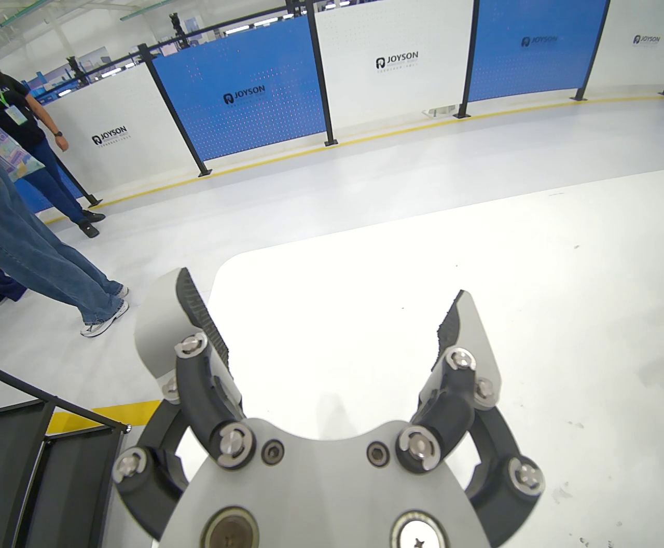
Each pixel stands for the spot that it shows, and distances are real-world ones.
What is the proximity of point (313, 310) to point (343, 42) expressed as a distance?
9.284 ft

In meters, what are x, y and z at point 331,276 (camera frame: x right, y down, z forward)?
(0.013, -0.006, 0.380)

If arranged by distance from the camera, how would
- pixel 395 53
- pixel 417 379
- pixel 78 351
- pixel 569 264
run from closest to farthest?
1. pixel 417 379
2. pixel 569 264
3. pixel 78 351
4. pixel 395 53

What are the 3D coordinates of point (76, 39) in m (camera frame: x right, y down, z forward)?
(-2.881, -2.816, 2.463)

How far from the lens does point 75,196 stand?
9.336 feet

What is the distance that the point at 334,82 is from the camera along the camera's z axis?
2.334 meters

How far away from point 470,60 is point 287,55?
5.914 feet

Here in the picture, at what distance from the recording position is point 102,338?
148.4 cm

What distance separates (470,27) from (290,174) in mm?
2174

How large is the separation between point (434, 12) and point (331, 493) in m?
3.294

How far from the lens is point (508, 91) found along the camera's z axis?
8.256 ft

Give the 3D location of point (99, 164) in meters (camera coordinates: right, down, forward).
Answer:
(-2.441, -1.261, 2.549)

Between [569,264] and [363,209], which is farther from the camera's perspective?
[363,209]

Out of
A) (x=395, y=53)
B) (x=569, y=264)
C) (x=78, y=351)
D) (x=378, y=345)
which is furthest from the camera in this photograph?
(x=395, y=53)

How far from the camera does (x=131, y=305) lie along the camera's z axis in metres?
1.564

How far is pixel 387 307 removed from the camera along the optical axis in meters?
0.325

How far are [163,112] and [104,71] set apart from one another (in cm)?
73.1

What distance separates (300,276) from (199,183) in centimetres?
281.4

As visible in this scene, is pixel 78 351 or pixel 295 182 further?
pixel 295 182

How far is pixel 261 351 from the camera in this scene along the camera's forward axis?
0.314m

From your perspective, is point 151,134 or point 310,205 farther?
point 151,134

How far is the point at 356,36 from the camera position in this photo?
2105mm

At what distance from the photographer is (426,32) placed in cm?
212.6
